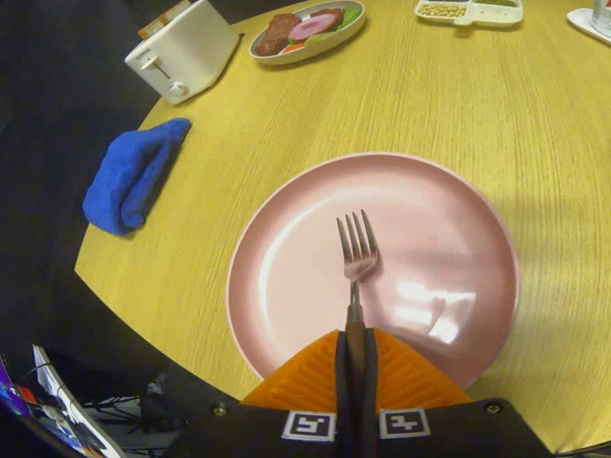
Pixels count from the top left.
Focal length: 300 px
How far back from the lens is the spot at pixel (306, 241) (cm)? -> The depth is 22.3cm.
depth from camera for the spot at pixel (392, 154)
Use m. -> Around 0.193m.
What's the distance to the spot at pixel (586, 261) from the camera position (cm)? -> Its depth is about 12.7cm.
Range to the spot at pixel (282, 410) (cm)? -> It's about 7.3cm away.
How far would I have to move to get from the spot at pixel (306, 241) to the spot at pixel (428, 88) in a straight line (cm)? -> Around 20.5cm, point to point.
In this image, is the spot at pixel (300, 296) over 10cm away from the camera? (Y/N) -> Y.
